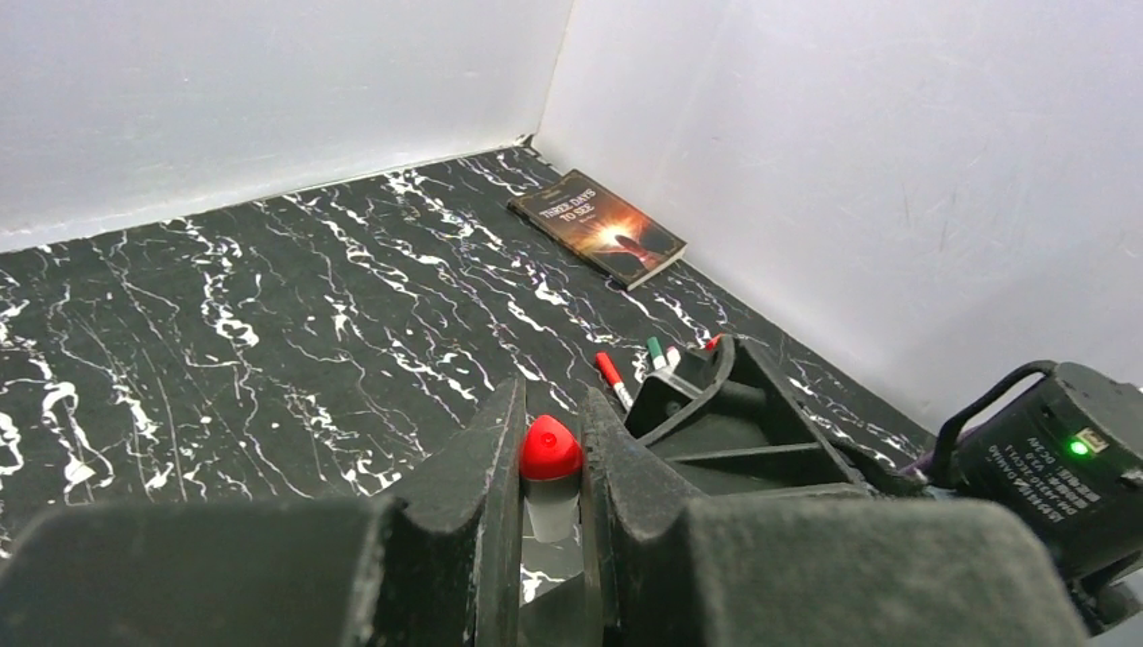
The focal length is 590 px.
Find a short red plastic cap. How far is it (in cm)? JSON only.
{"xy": [549, 454], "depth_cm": 11.4}
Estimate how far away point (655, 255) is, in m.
0.775
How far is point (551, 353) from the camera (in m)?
0.598
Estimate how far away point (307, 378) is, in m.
0.491
